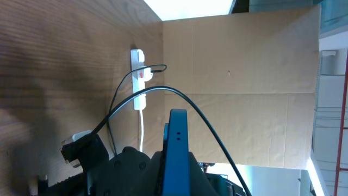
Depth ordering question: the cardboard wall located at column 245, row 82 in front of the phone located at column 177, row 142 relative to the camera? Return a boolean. false
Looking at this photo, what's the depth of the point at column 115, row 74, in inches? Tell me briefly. 19.4 inches or so.
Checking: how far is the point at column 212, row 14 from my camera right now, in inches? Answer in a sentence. The depth is 35.5 inches.
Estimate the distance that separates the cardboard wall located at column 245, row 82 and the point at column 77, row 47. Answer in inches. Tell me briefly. approx 31.2 inches
